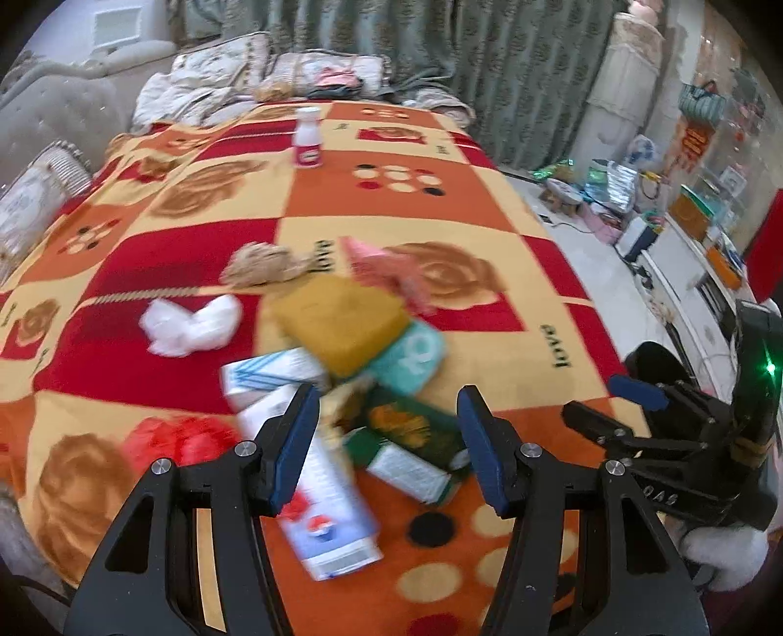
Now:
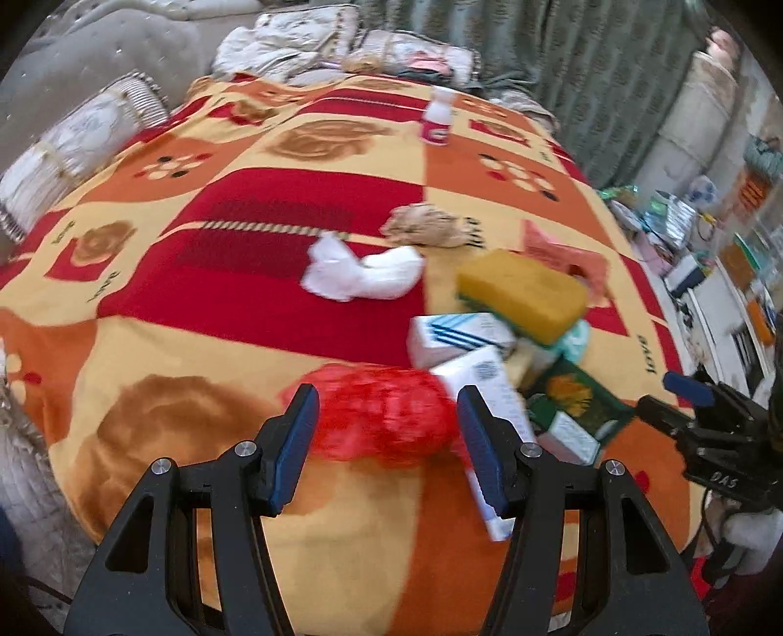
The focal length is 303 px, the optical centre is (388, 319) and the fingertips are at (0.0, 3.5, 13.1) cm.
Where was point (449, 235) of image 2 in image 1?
[283, 269]
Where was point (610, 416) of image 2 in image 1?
[461, 445]
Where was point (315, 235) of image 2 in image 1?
[167, 296]
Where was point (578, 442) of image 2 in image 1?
[414, 479]
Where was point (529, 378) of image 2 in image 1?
[353, 410]
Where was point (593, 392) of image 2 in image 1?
[428, 420]
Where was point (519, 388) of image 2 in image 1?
[339, 421]
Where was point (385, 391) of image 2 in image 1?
[178, 439]
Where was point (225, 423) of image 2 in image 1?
[107, 469]
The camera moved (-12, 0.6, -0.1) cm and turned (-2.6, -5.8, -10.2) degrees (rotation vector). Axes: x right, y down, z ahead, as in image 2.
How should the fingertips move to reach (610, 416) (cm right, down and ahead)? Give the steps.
Match in image 1: (461, 445)
Lens distortion: too large to triangulate
Depth by eye ≈ 17.7 cm
Right of the camera ≈ 17.1 cm
Down from the camera ≈ 7.4 cm
Offset = (right, down, depth) - fingertips = (17.1, 7.4, 17.7) - (0.0, 3.5, 13.1) = (17.1, 3.9, 4.6) cm
Between the fingers? no
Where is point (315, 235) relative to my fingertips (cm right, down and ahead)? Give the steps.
Match in image 1: (167, 296)
Lens distortion: too large to triangulate
Depth by eye ≈ 27.2 cm
Right of the camera ≈ -6.8 cm
Down from the camera ≈ -8.0 cm
Offset = (right, down, depth) - fingertips = (-6.8, -8.0, 27.2) - (0.0, 3.5, 13.1) = (-6.8, -11.5, 14.1) cm
Between the fingers? no
